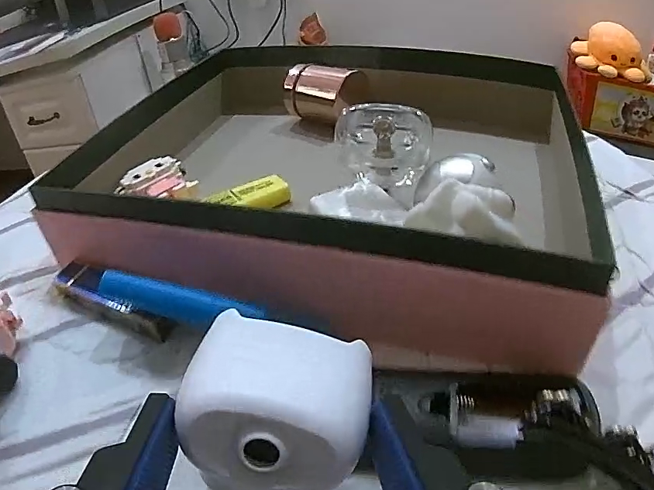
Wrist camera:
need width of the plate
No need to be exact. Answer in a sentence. No plate in view, so I can't say.
